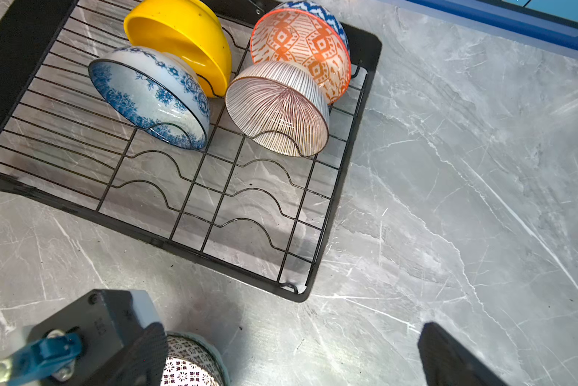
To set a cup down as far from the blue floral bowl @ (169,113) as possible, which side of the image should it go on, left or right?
right
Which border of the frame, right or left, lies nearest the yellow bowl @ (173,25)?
left
